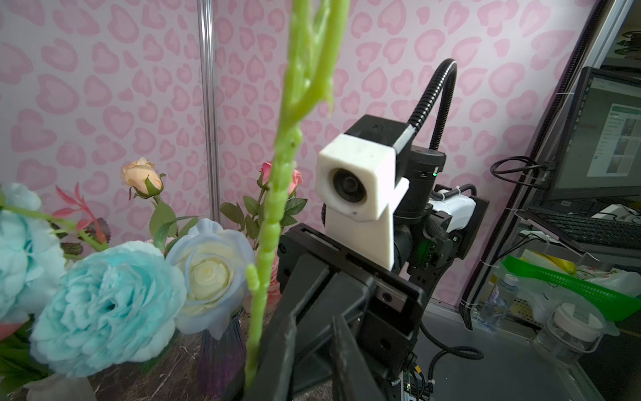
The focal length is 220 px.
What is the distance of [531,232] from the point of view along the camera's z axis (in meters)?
0.61

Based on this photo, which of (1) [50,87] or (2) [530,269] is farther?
(2) [530,269]

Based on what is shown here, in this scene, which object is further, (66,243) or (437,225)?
(437,225)

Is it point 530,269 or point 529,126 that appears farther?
point 530,269

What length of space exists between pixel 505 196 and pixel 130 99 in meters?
1.07

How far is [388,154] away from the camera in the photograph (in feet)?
0.33

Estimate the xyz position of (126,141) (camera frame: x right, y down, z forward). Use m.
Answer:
(-0.512, -0.149, 0.616)

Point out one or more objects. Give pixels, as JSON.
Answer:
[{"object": "laptop", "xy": [597, 139]}, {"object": "purple vase", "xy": [222, 354]}]

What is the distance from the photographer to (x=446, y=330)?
0.69 m

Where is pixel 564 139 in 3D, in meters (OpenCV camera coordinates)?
(0.478, -0.106, 0.426)

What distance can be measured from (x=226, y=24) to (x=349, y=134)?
851 millimetres

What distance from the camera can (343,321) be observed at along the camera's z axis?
0.09 m

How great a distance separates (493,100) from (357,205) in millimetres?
690

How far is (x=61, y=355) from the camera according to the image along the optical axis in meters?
0.12

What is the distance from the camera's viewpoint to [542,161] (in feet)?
1.80

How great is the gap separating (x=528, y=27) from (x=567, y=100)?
181mm

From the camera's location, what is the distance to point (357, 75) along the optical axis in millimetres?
662

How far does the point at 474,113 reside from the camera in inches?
23.68
